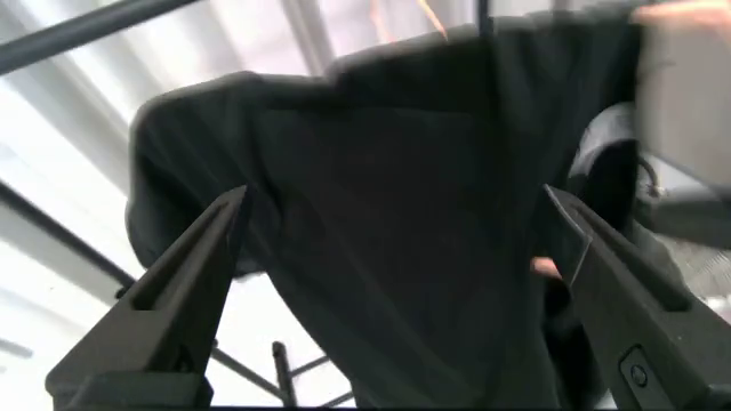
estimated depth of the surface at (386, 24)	36.8 inches
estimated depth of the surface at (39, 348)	49.8 inches
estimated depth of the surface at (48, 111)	32.7 inches
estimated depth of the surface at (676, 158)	54.8 inches
